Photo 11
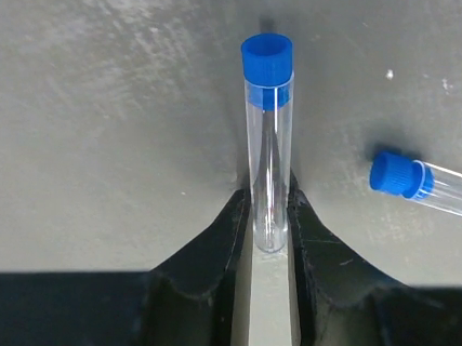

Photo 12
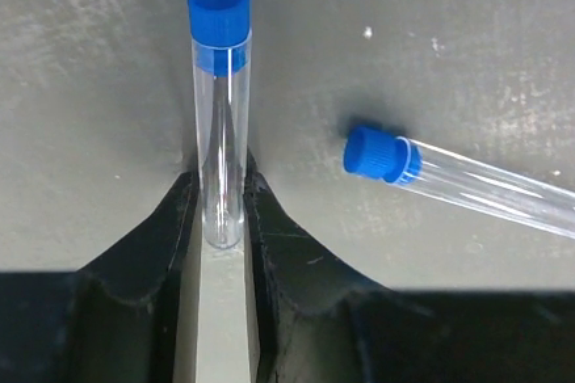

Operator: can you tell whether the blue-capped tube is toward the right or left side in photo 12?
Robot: right
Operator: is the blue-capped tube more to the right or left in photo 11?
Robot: right
